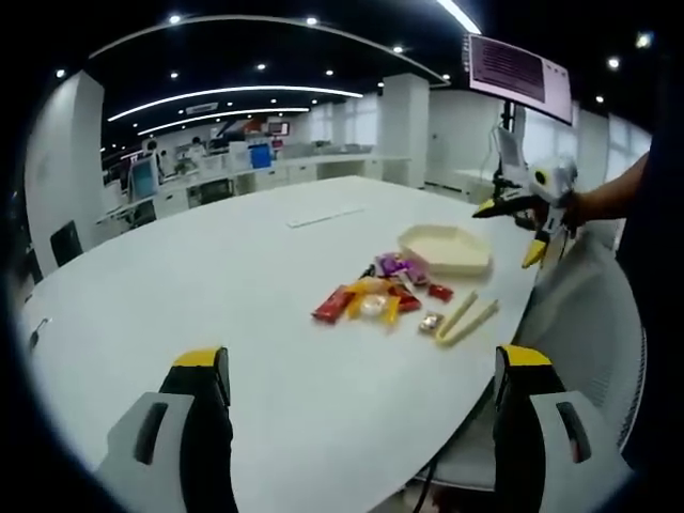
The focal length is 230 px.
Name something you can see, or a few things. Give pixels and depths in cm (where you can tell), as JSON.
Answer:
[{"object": "wall-mounted display screen", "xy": [518, 73]}, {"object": "long white conference table", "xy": [267, 310], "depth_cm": 31.9}]

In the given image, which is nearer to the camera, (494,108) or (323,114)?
(494,108)

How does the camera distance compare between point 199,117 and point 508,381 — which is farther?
point 199,117

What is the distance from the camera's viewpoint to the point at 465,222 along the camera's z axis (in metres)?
0.692

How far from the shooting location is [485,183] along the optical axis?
2004 millimetres

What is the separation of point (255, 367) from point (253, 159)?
2565 millimetres

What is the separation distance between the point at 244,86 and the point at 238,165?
321.2 cm

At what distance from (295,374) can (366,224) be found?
48.2cm

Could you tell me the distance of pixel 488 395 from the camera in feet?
0.644

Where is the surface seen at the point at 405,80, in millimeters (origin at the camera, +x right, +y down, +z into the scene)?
(947, -3518, 3557)

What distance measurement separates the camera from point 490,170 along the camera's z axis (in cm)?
383.2

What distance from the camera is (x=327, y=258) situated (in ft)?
1.531

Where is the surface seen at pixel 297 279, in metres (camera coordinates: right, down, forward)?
(-0.111, 0.048, 0.395)

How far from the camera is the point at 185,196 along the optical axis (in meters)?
1.703

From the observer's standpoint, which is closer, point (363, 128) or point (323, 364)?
point (323, 364)

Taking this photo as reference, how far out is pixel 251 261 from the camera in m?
0.447

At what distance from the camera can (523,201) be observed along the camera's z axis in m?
0.310

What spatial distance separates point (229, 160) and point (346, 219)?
2155 mm
